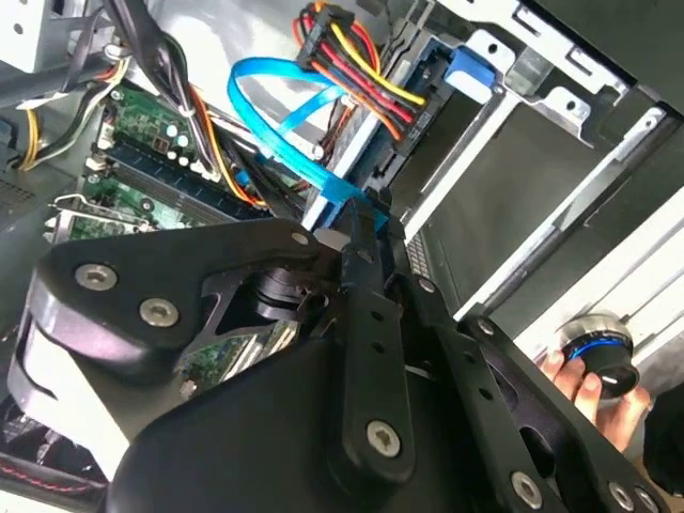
I'd like the distance from the camera to the surface at column 47, row 83. roughly 214 millimetres
distance from camera to the surface at column 431, row 296? roughly 122 millimetres
The surface at column 46, row 390 vs the surface at column 196, row 138, which is nearer the lens? the surface at column 46, row 390
What distance separates the surface at column 399, row 145 from the camera? roughly 161 millimetres
I'd like the distance from the camera to the surface at column 545, row 252. roughly 166 millimetres
